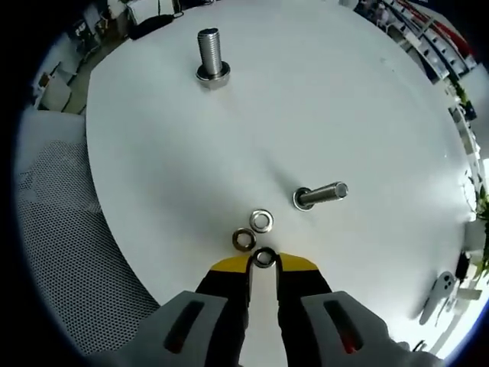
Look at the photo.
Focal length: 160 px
Operator: How wide does the small steel washer at x=258, y=213 measure? Tell me briefly.
Robot: Somewhere near 1.9 cm.
